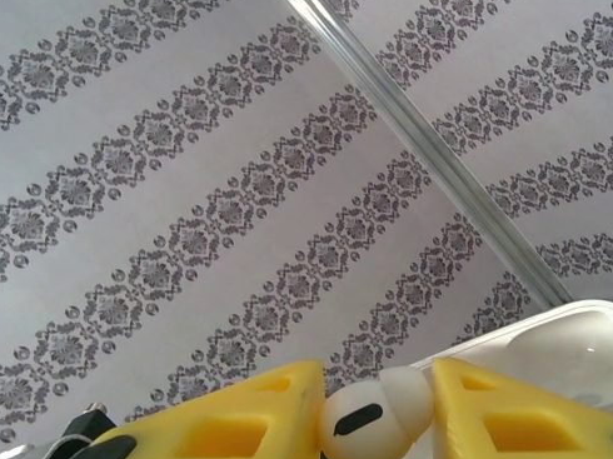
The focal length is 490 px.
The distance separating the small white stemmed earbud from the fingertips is 0.4 in.
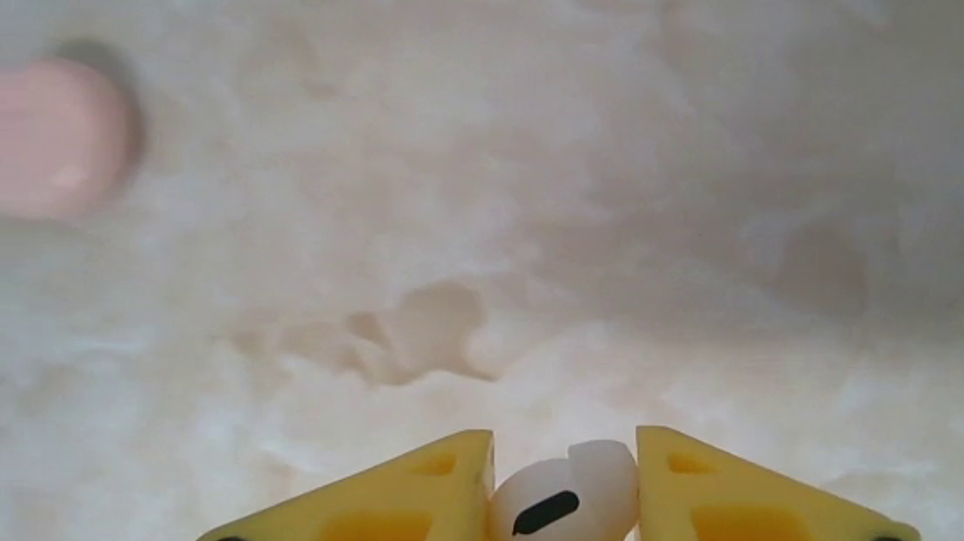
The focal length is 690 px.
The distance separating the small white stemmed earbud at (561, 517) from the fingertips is 0.3 in.
